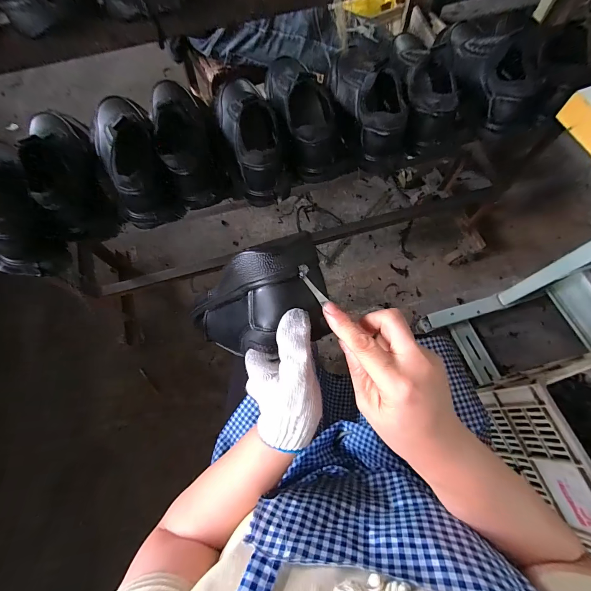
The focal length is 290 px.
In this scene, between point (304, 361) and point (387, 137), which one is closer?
point (304, 361)

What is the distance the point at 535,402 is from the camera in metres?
0.665

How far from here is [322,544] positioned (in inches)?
9.20

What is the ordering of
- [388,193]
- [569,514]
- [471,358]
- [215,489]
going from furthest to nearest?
[388,193] > [471,358] > [569,514] > [215,489]

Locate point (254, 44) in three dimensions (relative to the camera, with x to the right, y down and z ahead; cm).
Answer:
(-10.1, -61.6, 74.3)

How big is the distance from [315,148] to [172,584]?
0.544 meters

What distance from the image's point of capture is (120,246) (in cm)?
104.9

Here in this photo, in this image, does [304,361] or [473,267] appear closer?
[304,361]

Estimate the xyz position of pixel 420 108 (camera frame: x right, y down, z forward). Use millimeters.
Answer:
(208, -311, 505)

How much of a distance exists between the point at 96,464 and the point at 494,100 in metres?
1.356

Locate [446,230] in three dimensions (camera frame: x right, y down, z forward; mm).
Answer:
(568, -243, 1133)

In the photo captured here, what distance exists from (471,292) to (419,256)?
0.727 feet

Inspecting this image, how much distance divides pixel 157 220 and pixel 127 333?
24.74 inches

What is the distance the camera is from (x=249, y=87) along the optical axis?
23.99 inches

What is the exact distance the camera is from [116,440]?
0.942 meters

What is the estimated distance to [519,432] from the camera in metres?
0.753

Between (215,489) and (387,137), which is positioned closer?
(215,489)

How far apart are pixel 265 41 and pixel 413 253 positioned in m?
0.817

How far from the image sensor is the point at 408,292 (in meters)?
1.102

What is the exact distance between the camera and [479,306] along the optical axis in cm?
101.6

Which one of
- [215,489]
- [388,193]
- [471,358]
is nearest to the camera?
[215,489]

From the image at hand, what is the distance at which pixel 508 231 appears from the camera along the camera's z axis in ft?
4.350

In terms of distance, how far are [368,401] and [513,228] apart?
1442mm
